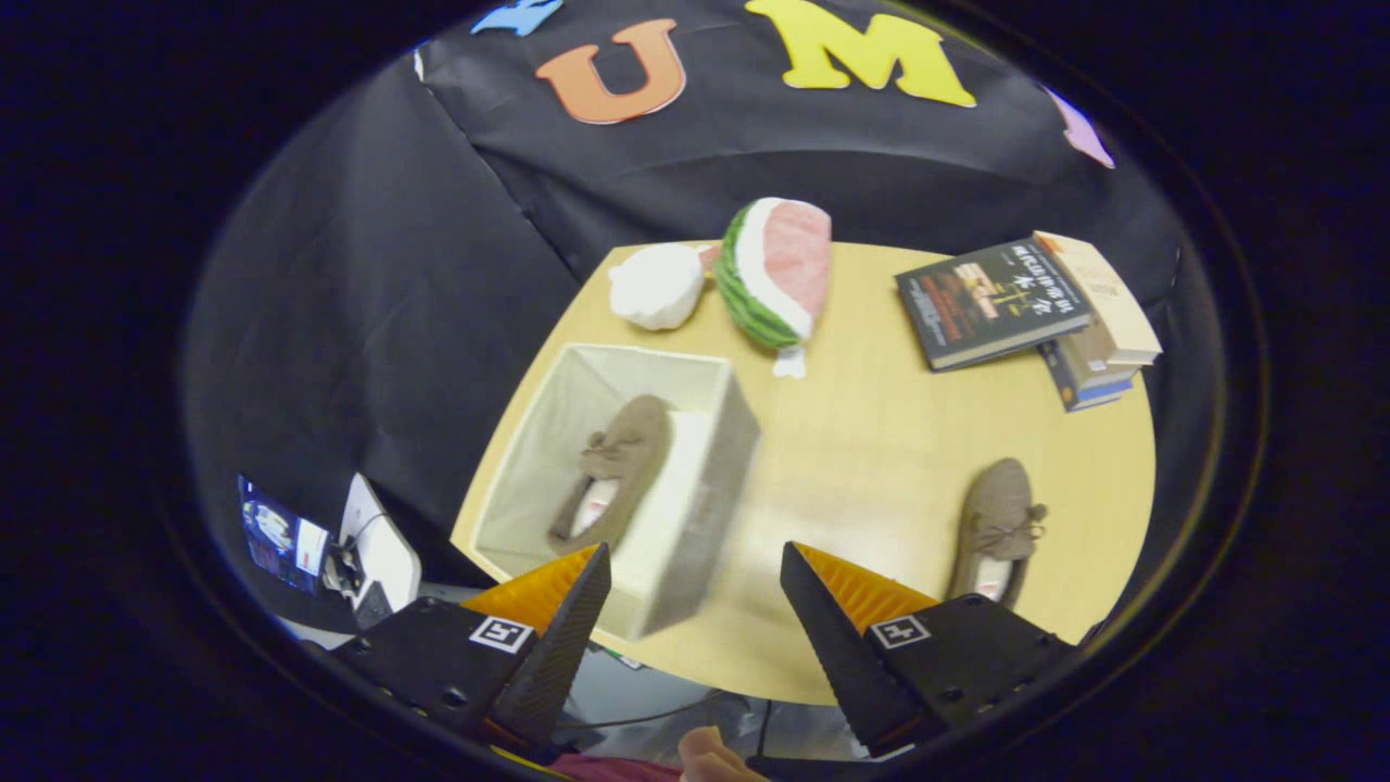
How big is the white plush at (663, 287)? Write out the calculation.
Physical size ≈ 13.7 cm
Edge pixels: (611, 287), (703, 287)
Size in the image = 703 − 611 = 92 px
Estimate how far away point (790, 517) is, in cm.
34.9
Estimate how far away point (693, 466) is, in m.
0.406
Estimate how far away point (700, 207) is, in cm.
67.7
